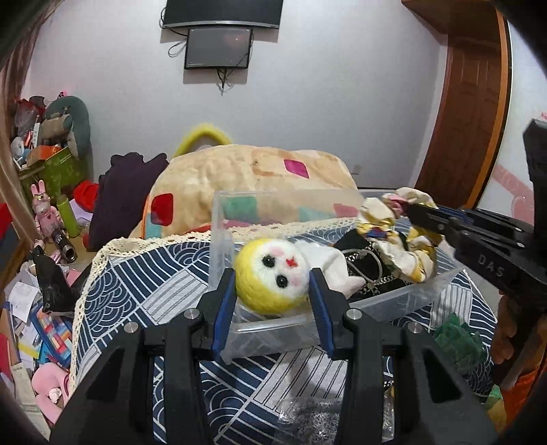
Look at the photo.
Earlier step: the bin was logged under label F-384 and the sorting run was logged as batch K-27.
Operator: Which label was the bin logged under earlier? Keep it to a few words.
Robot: Label F-384
Operator: Please determine how far apart the point near (246, 178) and the point near (393, 240) are. (Unit: mm)
Robot: It's about 497 millimeters.
Operator: The point near (393, 240) and the point near (246, 178): how much farther off is the second one (mm)?
Robot: 446 millimeters behind.
Operator: How much distance lies between the spot at (434, 108) and the blue-and-white patterned bedspread near (144, 284), point to point (mm)?
Robot: I'd say 2507 millimeters.
Operator: How far into the scene is the blue-and-white patterned bedspread near (144, 284), counting from the camera (mm)?
Robot: Roughly 200 millimeters.
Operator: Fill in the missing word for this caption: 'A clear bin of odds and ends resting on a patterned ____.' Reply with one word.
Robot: Bedspread
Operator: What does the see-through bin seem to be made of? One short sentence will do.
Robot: It seems to be made of clear plastic.
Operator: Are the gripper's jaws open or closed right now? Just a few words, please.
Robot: Closed around the round plush
